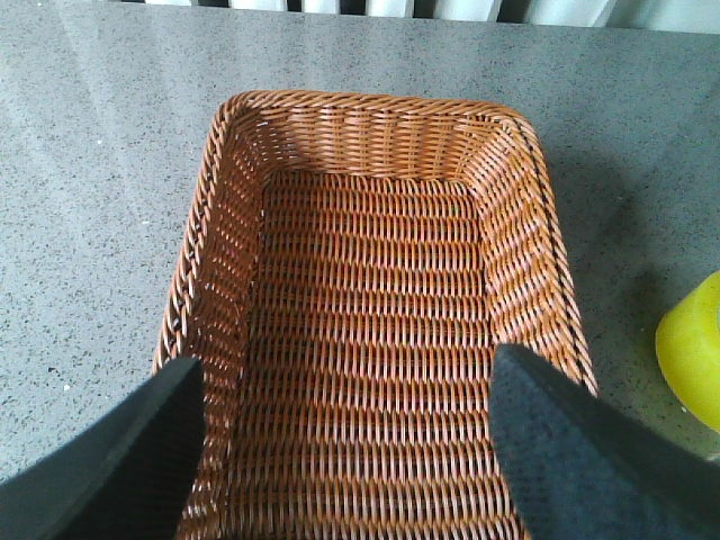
**How far is the surface at (642,153) from where the picture was taken?
a) 174 mm
b) 514 mm
c) 882 mm
d) 299 mm**
b

**Where along the depth axis is the surface at (237,392), counting from the camera?
a) 222 mm
b) 141 mm
c) 89 mm
d) 350 mm**
d

**If I'm looking through this camera, how far away is the surface at (362,156)?
a) 753 mm
b) 268 mm
c) 449 mm**
c

**What is the distance between the camera and the surface at (125,317)?
a) 720 mm
b) 385 mm**
b

**I want to know how far the surface at (189,108) is from the camera.
a) 2309 mm
b) 4940 mm
c) 1079 mm
d) 504 mm**
d

**The surface at (374,75) — depth?
a) 549 mm
b) 273 mm**
a

**Depth estimate for the surface at (270,365), please.
a) 363 mm
b) 717 mm**
a

